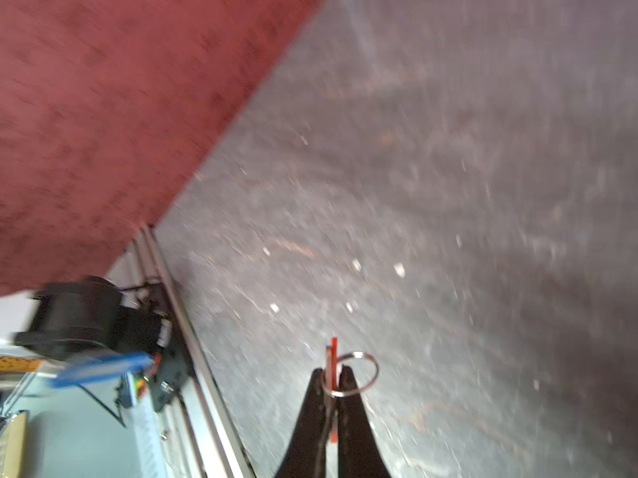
Which is at less depth: the spot at pixel (612,22) or the spot at pixel (623,218)? Answer in JSON.
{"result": "spot at pixel (623,218)"}
how far away is the spot at pixel (452,164) from the spot at pixel (612,22)
In mm, please. A rough figure will do. Answer in JSON.
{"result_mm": 187}
depth check: the spot at pixel (388,229) vs the spot at pixel (494,351), which is farther
Answer in JSON.
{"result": "spot at pixel (388,229)"}
